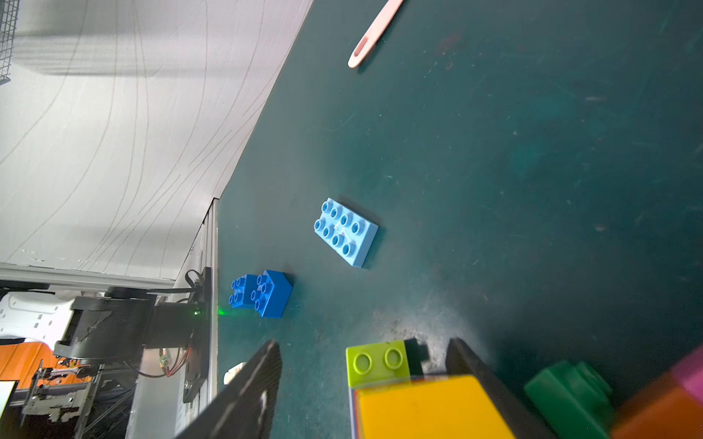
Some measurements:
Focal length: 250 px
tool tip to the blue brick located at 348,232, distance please 4.0 inches
